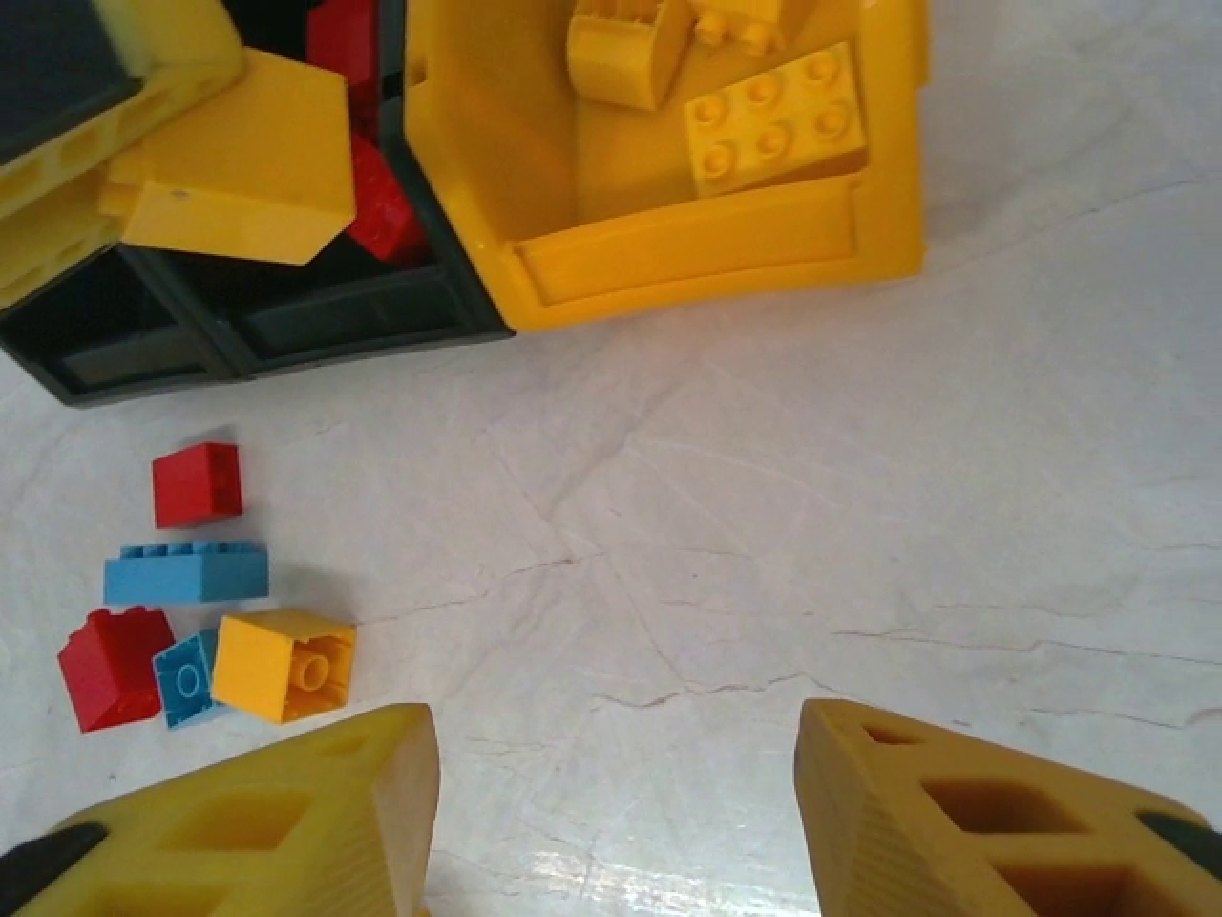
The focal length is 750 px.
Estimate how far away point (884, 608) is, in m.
0.21
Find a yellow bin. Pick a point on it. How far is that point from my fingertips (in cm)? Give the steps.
Where the fingertips would meet: at (614, 744), depth ≈ 9.3 cm
Yellow bin: at (707, 258), depth ≈ 20.1 cm
Forward = object depth − fingertip depth = 20.1 − 9.3 = 10.8 cm
Right of the fingertips ≈ 2.7 cm
Down from the fingertips ≈ -8.9 cm
Distance = √(forward² + right² + down²) = √(10.8² + 2.7² + (-8.9)²) = 14.3 cm
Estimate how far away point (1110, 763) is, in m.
0.18
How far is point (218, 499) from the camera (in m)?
0.32
